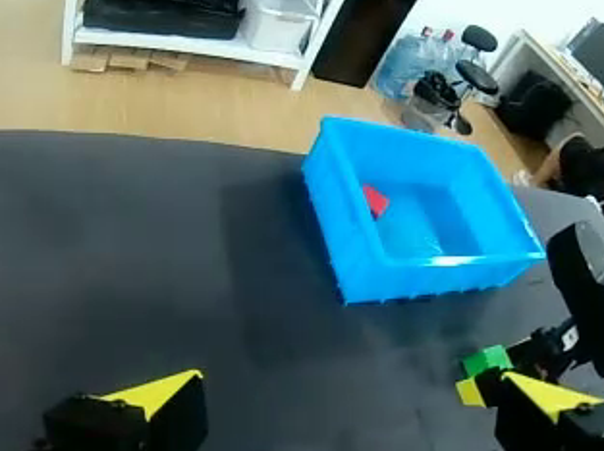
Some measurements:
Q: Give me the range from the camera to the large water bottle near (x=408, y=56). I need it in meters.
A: 2.098
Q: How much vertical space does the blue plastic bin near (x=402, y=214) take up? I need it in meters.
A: 0.073
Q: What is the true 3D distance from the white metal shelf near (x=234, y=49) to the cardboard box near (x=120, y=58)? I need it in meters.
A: 0.509
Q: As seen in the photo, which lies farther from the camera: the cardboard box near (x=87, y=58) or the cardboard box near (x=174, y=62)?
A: cardboard box near (x=174, y=62)
